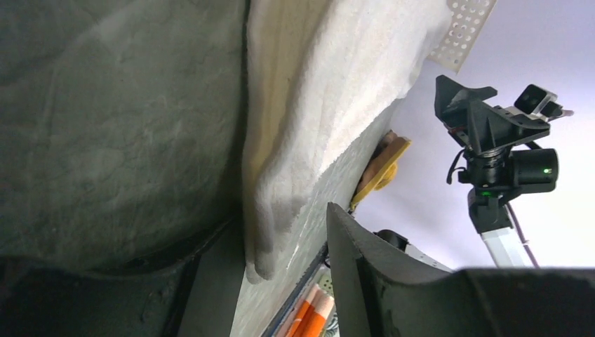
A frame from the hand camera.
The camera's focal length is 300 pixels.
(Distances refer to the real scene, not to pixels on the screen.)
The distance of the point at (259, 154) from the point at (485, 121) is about 43 cm.
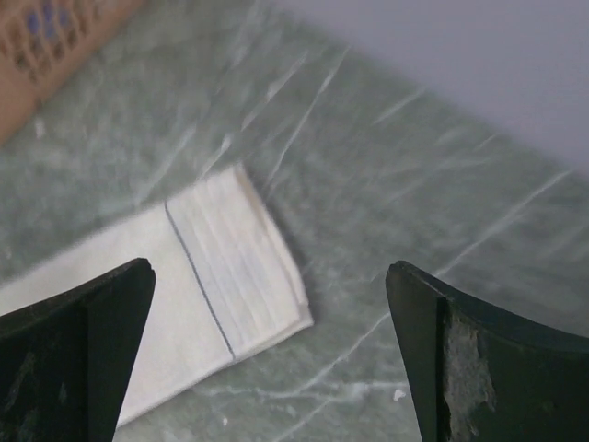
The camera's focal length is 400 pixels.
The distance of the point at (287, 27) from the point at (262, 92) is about 9 cm.
